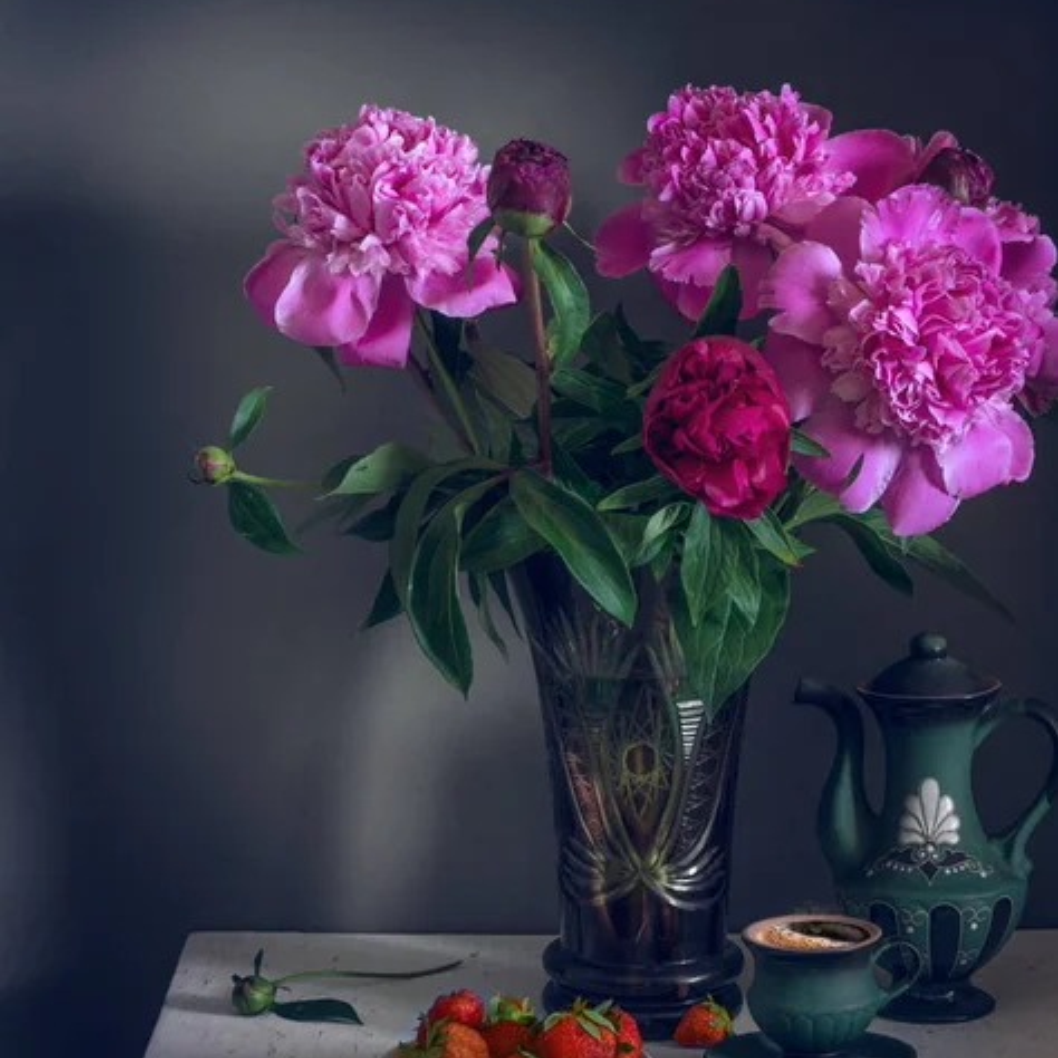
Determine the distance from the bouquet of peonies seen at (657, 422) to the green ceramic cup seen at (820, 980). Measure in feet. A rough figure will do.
1 foot.
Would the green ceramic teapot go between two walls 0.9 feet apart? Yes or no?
Yes.
